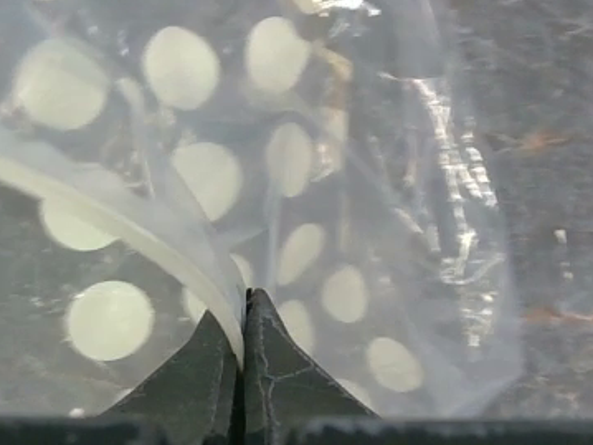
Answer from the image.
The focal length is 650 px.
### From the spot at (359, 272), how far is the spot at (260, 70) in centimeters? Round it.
around 11 cm

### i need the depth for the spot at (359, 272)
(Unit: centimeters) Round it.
around 32 cm

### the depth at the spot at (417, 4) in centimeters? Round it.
around 36 cm

